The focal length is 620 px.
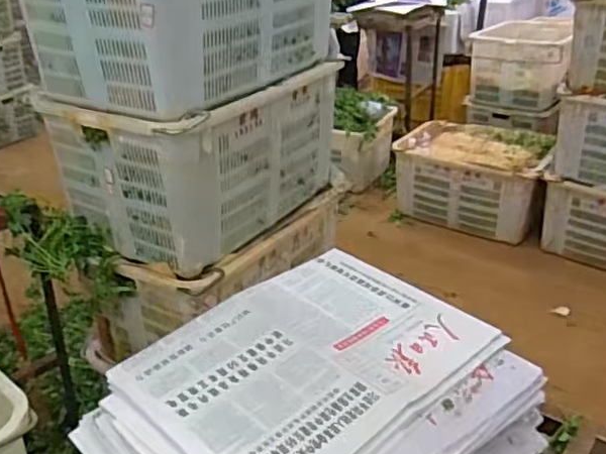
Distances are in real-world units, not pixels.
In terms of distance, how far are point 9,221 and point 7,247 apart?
64mm

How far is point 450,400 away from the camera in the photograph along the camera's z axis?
2.231ft

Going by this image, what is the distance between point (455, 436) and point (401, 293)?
0.237 metres

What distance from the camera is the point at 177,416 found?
0.633 m

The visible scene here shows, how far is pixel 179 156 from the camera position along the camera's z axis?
3.827ft

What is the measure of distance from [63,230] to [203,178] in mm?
414

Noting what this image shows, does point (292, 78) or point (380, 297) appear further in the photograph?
point (292, 78)

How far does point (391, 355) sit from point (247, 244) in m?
0.750

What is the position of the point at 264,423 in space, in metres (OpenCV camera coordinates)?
(-0.041, 0.198, 0.628)

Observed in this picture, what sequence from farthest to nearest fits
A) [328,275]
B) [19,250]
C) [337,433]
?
[19,250], [328,275], [337,433]

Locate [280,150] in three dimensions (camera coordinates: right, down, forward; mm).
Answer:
(-56, -182, 1457)

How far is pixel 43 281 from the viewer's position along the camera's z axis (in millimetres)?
1508

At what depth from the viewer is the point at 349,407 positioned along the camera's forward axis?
0.649 m

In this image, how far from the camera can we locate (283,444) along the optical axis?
1.986 feet

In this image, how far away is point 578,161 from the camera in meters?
2.669

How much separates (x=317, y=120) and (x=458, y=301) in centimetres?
133.6

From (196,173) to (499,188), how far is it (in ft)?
6.464

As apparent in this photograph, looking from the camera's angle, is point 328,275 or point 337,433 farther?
point 328,275

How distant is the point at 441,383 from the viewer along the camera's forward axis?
69.4cm

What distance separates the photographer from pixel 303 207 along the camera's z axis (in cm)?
162.8

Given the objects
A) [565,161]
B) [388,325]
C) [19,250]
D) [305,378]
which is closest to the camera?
[305,378]

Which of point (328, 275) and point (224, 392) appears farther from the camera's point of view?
point (328, 275)

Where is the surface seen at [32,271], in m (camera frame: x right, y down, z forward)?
(-0.665, 0.110, 1.472)
